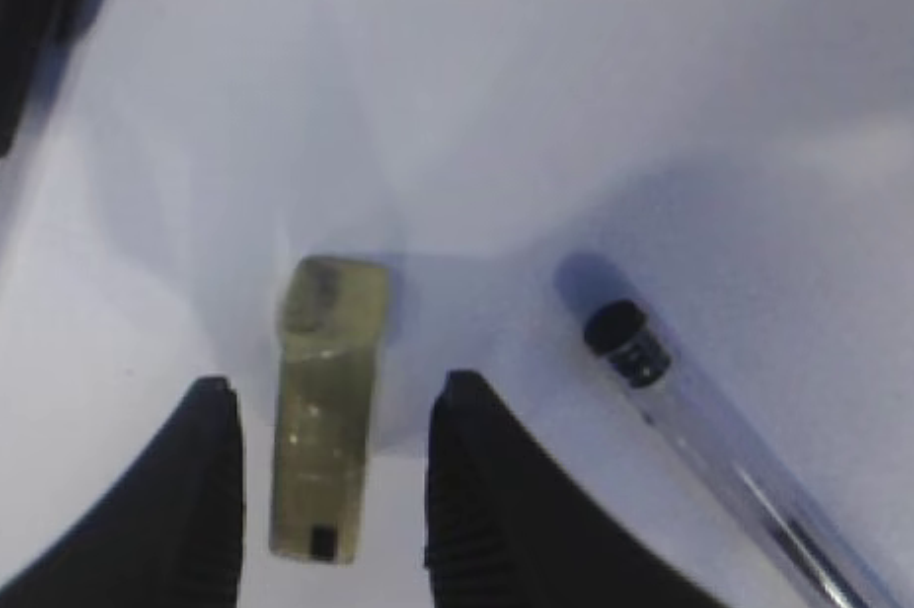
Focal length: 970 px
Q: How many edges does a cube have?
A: A cube has 12 edges.
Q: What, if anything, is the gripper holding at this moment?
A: Nothing; its jaws are open.
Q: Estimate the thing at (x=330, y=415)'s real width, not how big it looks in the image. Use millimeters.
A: 12
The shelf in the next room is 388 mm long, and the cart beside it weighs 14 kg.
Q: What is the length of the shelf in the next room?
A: The shelf in the next room is 388 mm long.
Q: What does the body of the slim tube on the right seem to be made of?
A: It seems to be made of clear plastic or glass.
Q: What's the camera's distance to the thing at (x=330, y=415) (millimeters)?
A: 115
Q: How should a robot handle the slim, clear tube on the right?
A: Grip it gently around its sides so that it doesn't crack or roll away.
